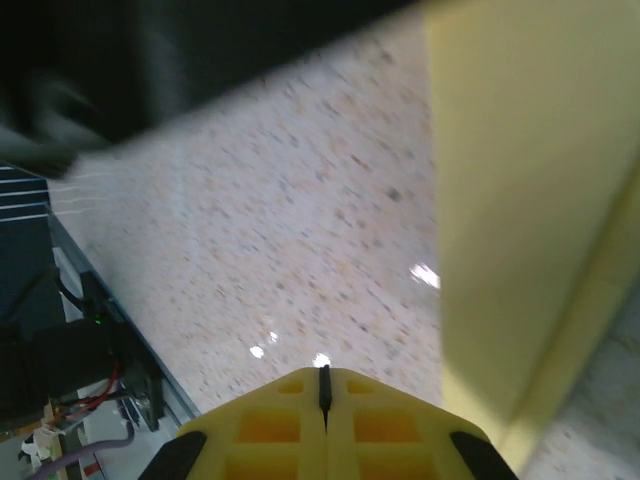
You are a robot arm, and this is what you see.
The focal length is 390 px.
**Question:** Quick one: depth of the paper at 520,200? Report lengths in millimeters.
**Answer:** 86 mm

**Question:** Tell me the distance from the viewpoint to the point at 88,246. Report lengths in millimeters.
**Answer:** 423 mm

**Question:** Checking: how far is the point at 163,276 from my camera right now? Report lengths in millimeters.
**Answer:** 265 mm

**Question:** Distance of the point at 200,396 from the lens? Report lengths in millimeters.
**Answer:** 258 mm

